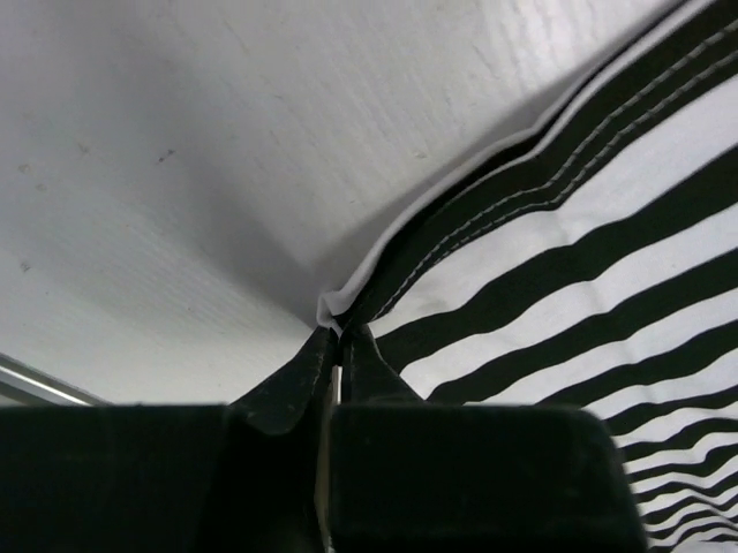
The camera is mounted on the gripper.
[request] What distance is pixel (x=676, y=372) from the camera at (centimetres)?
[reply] Approximately 17.2 centimetres.
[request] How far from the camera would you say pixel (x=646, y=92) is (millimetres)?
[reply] Approximately 94 millimetres.
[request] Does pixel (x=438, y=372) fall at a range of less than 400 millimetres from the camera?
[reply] Yes.
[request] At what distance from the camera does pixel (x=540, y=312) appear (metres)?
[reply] Approximately 0.143 metres.
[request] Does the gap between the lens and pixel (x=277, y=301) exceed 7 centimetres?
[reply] Yes.
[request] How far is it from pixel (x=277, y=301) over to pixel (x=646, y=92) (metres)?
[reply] Approximately 0.107 metres.
